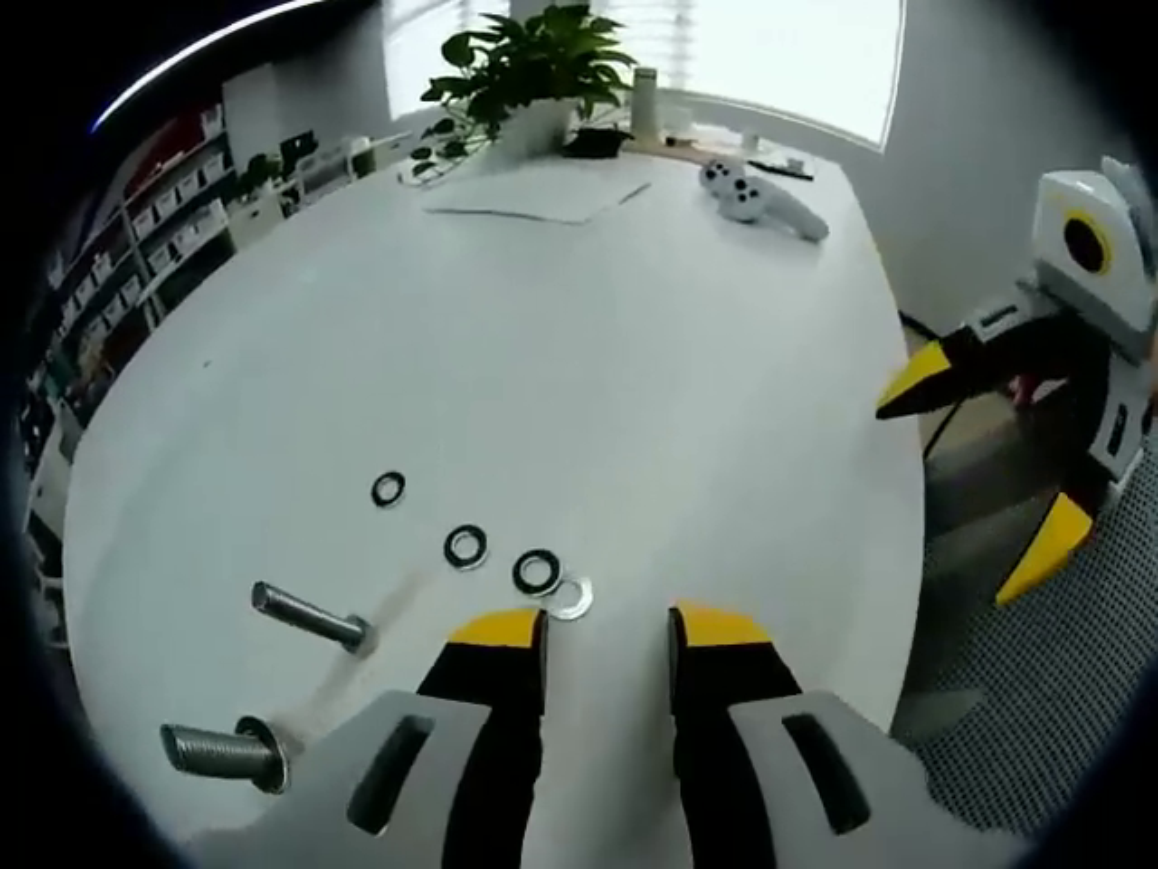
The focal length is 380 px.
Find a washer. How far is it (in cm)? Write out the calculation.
Position in the image: (532, 556)
Opposite edges: (512, 572), (560, 572)
Size in pixels = 560 - 512 = 48 px
Actual size: about 1.8 cm
Distance from the camera = focal length * actual size / size in pixels = 380 * 1.8 / 48 = 14.2 cm
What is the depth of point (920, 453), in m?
0.174
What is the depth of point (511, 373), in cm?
20.6
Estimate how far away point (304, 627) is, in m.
0.084
